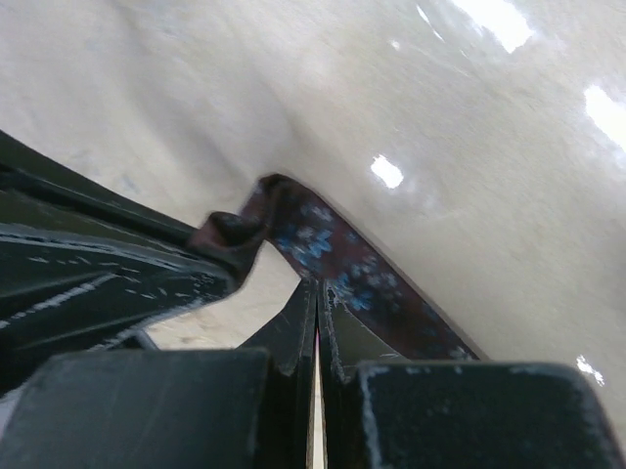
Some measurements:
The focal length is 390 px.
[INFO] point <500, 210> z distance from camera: 14 centimeters.
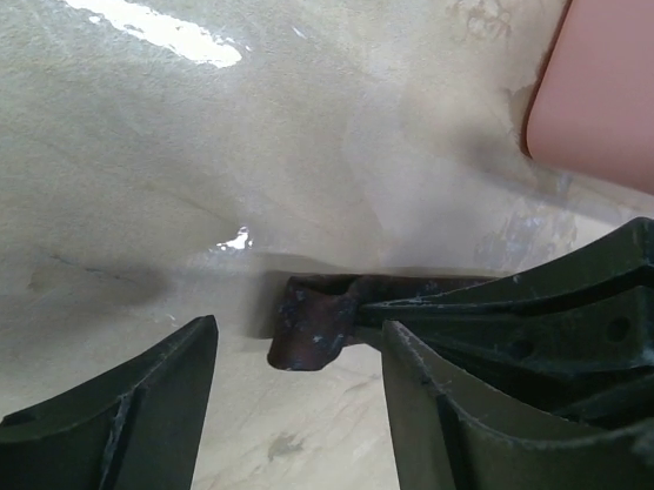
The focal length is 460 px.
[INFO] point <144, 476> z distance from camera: 9 centimeters.
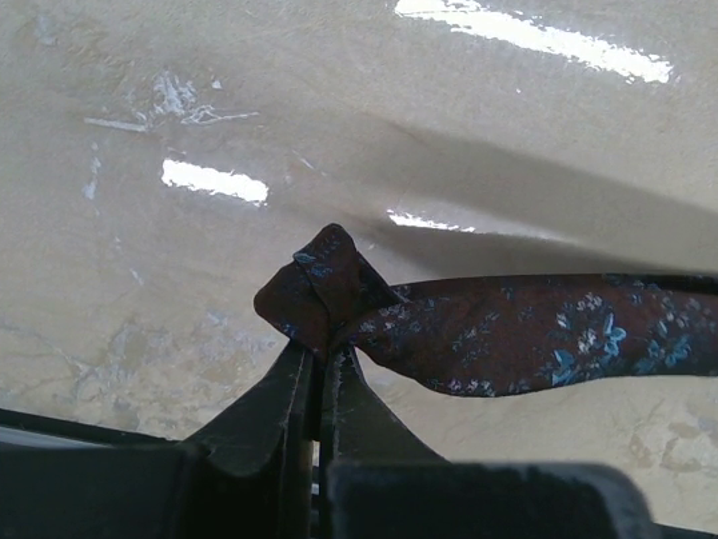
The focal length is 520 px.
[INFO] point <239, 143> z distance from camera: 22 centimeters.
